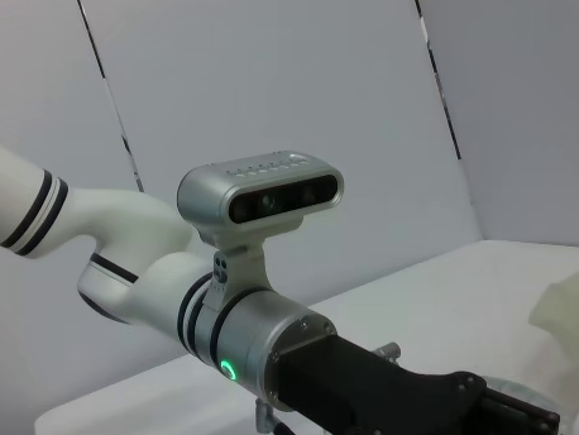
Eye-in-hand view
What is the distance between the camera and the surface at (x=249, y=353) (inches)? ~17 in
Depth reading at the surface at (x=371, y=44) (inches)? ~38 in
Distance of the surface at (x=215, y=404) from the lens (inches)? ~28 in
Camera-wise, the surface at (x=226, y=254) or the surface at (x=408, y=0), which is closer? the surface at (x=226, y=254)
What's the z-distance of the surface at (x=559, y=186) from the camera (inches)? ~34 in
camera to the surface at (x=296, y=282) distance pls
Use inches. ~38 in
I need the actual distance from the surface at (x=226, y=254) to the surface at (x=559, y=186), not the on-screen one. Use inches. ~20 in
